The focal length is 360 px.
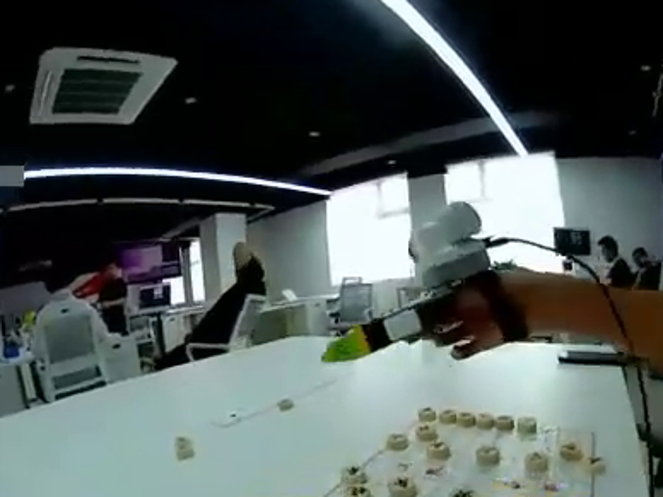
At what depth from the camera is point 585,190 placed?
389.1 cm

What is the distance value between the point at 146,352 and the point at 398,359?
4.329 metres

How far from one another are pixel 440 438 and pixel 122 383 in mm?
911

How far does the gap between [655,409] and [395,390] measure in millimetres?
895

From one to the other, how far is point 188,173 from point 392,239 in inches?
126.33

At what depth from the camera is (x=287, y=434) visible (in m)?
0.458

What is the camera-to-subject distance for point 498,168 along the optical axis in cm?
464.5

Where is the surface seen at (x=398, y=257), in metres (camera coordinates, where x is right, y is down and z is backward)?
(1.041, 0.124, -5.567)

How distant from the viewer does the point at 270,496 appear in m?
0.298

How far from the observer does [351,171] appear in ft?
19.319

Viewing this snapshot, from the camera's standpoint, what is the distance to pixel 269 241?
7213 mm

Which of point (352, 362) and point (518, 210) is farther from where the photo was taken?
point (518, 210)

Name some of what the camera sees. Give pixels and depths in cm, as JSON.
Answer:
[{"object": "chessboard", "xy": [533, 480], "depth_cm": 25.3}]

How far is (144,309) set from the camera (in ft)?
10.383

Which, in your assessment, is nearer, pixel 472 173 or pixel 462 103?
pixel 462 103

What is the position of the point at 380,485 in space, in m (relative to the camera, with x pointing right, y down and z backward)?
(0.044, 0.232, -0.298)

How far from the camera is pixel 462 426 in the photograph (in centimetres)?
41.4

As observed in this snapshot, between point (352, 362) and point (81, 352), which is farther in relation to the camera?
point (81, 352)
